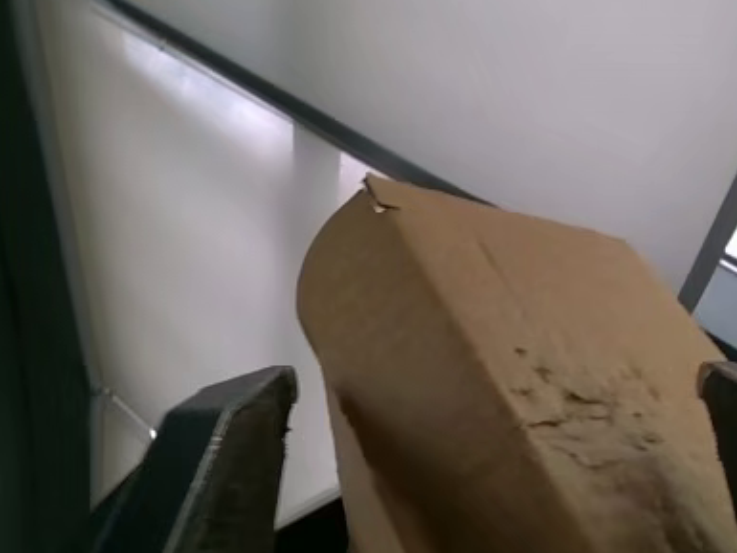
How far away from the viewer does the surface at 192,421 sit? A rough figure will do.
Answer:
It's 8 cm away.
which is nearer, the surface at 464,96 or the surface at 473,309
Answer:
The surface at 473,309 is the nearer one.
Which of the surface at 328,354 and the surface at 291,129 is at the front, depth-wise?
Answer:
That would be the surface at 328,354.
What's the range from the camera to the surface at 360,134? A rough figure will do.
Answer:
Approximately 84 cm.
